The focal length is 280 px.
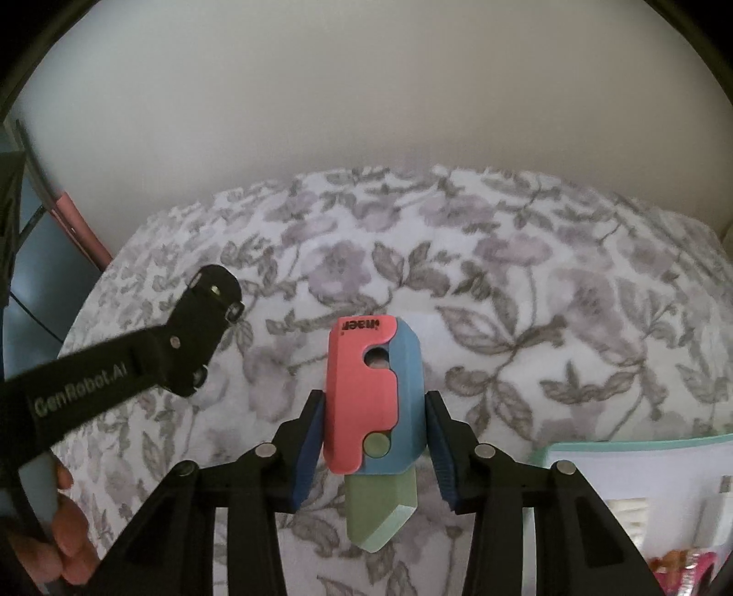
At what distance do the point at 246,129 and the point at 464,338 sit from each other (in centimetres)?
47.8

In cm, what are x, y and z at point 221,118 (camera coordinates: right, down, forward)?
(-26.9, -36.5, 35.1)

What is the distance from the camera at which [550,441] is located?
133 millimetres

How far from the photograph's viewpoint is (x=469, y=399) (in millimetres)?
161

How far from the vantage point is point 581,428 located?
0.428 feet

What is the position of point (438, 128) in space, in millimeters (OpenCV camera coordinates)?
(89, -260, 303)

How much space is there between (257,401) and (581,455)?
221mm

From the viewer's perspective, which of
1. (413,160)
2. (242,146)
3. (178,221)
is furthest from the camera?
(178,221)

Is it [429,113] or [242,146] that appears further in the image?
[242,146]

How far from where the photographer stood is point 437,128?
30.4 centimetres

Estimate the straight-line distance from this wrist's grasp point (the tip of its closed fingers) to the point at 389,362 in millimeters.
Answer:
24

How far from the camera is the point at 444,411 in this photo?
9.9 centimetres

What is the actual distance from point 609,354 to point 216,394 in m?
0.306

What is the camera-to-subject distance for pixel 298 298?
23.9 centimetres

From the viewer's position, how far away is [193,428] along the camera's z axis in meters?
0.190

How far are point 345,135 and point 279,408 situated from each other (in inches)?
14.73

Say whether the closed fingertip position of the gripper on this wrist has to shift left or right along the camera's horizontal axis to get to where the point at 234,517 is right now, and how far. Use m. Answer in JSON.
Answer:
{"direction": "left", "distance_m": 0.033}

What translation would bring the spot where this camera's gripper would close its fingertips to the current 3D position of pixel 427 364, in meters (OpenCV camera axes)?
(0.035, -0.010, 0.050)

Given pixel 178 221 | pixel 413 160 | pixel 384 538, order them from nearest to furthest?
pixel 384 538
pixel 413 160
pixel 178 221

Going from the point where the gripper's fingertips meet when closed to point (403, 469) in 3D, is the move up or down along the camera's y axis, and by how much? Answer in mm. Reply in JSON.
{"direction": "down", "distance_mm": 20}

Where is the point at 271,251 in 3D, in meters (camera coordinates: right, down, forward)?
(-0.110, -0.078, 0.290)

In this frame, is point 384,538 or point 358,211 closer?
point 384,538

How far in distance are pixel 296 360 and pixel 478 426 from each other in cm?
13.5

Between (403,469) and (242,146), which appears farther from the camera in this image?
(242,146)

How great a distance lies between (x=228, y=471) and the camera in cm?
6.8

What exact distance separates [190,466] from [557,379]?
0.195 metres

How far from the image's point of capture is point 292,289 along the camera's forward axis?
0.248 meters
